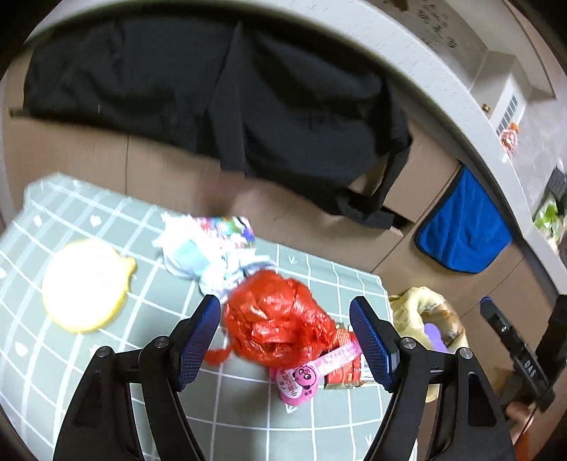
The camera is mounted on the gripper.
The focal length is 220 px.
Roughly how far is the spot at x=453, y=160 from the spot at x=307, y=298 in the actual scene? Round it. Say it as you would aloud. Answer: Eleven inches
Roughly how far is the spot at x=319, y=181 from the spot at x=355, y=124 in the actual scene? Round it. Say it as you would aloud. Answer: Three inches
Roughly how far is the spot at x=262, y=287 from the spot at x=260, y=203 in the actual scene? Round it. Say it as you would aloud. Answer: Five inches
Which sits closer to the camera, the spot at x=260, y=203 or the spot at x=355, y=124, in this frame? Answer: The spot at x=355, y=124
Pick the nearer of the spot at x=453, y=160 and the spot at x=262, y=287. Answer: The spot at x=262, y=287
